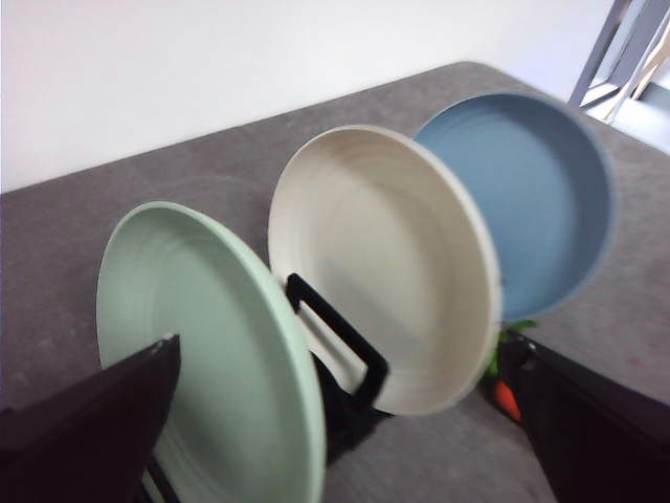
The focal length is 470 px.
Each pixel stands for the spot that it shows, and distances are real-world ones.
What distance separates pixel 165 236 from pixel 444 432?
25.3 centimetres

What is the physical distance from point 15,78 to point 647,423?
577 millimetres

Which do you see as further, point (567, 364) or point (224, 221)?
point (224, 221)

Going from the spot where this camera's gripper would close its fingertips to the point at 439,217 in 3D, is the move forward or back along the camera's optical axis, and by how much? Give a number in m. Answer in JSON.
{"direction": "forward", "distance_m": 0.173}

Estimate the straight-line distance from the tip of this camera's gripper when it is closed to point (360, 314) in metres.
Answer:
0.254

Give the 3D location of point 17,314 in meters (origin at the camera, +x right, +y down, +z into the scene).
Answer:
(-0.286, 0.055, 0.419)

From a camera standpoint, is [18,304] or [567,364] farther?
[18,304]

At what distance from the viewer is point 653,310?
523mm

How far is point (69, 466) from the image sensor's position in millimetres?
54

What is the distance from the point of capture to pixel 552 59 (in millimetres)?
1208

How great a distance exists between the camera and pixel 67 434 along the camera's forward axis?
0.228 feet

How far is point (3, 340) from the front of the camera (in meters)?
0.401

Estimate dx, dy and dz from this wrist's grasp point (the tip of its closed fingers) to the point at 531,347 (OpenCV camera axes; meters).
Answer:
(0.039, -0.007, -0.034)

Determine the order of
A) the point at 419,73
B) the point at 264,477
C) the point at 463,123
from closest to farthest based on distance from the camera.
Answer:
the point at 264,477 → the point at 463,123 → the point at 419,73

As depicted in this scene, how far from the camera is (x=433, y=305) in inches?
12.99

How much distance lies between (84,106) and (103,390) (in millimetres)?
548

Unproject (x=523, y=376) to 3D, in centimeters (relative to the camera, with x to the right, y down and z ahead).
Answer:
(3.9, 2.7, 10.2)

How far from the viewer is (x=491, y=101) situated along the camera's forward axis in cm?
44.5

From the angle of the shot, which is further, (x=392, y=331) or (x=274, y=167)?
(x=274, y=167)

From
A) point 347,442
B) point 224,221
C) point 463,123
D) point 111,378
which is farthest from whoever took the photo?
point 224,221

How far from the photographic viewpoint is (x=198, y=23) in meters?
0.561

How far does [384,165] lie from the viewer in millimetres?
331

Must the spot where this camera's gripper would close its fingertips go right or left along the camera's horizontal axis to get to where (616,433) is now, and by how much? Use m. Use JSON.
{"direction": "right", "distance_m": 0.042}

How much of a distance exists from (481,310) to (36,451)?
0.856ft

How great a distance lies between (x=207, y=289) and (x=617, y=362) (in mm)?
398

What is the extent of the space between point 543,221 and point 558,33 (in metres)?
0.926

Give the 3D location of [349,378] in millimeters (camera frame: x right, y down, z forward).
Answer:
(5, 100, 377)
